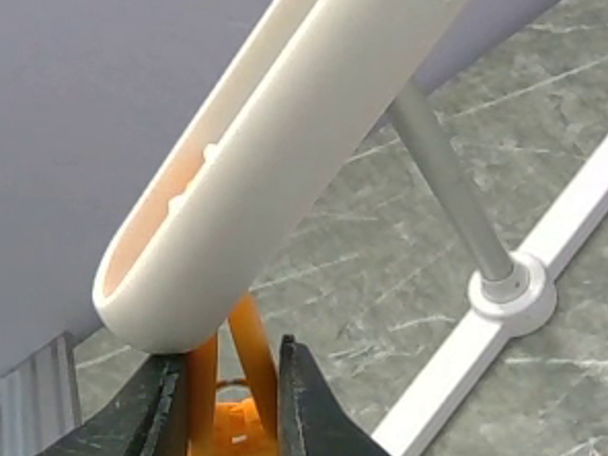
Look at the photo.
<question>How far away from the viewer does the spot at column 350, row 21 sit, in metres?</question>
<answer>I'd estimate 0.111 m.</answer>
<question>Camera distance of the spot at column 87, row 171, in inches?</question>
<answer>Depth: 30.1 in.</answer>
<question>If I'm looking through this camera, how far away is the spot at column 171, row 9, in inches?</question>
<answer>27.7 in.</answer>
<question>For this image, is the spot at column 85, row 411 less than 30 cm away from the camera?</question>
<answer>No</answer>
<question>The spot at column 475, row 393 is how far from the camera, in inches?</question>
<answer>Depth: 22.5 in.</answer>
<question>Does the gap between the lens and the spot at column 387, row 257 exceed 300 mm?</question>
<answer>Yes</answer>
